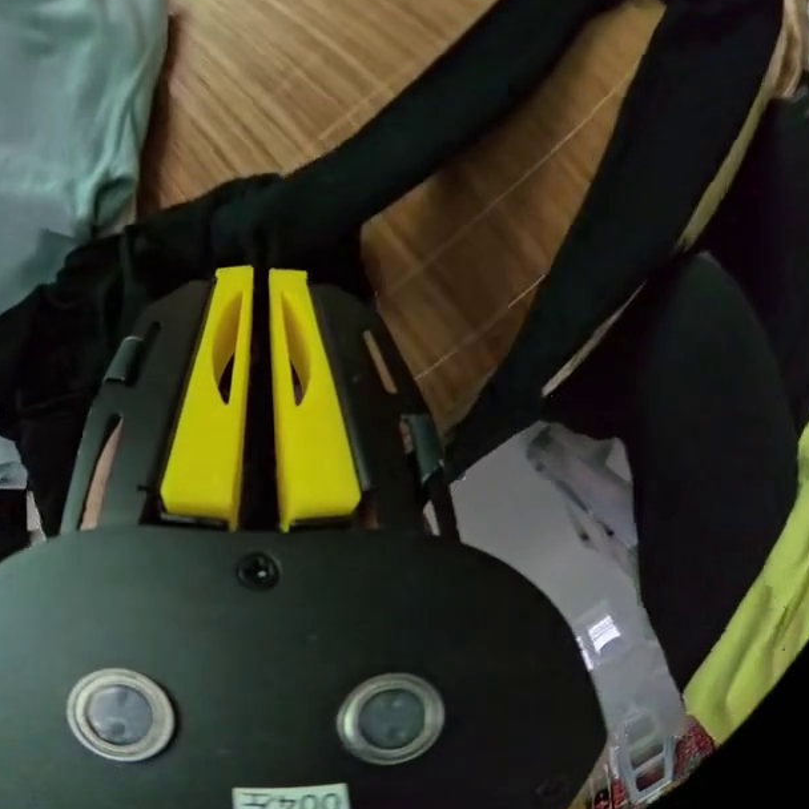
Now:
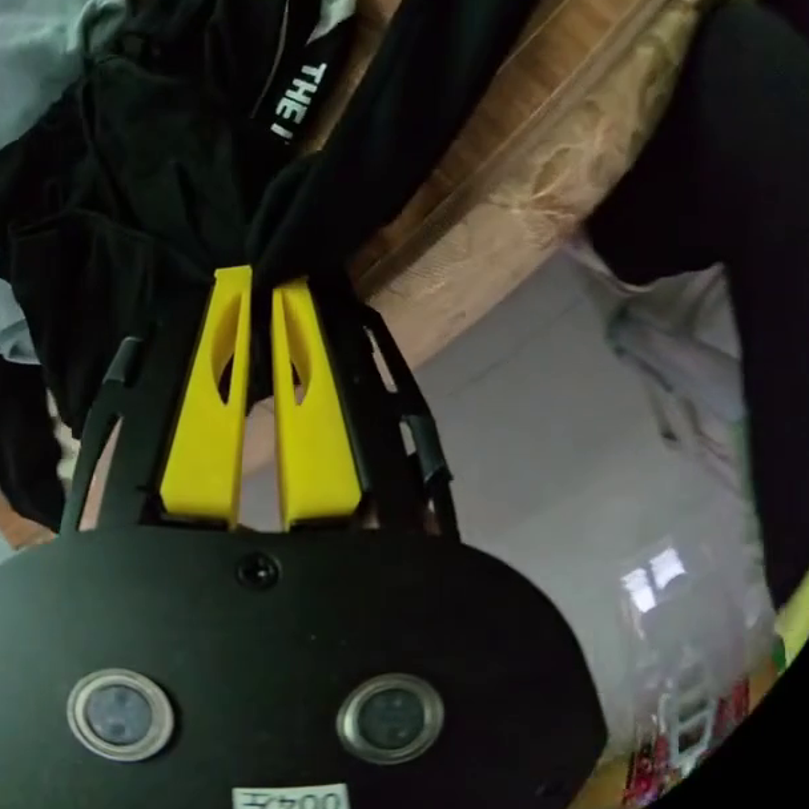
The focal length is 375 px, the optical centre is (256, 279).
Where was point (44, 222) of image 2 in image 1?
[56, 406]
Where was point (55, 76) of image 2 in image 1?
[61, 233]
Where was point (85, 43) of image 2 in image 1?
[95, 211]
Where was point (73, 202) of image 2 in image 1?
[82, 386]
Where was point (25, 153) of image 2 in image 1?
[32, 324]
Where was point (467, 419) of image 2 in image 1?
hidden
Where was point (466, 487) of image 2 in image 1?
hidden
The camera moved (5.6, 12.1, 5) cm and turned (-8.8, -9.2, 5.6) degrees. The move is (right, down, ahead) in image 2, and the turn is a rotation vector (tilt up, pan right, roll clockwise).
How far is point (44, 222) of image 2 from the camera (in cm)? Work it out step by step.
Same point in image 1: (56, 406)
Lens distortion: too large to triangulate
Estimated depth ≈ 27.0 cm
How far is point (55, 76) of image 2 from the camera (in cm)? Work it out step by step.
Same point in image 1: (61, 233)
Lens distortion: too large to triangulate
Estimated depth ≈ 31.5 cm
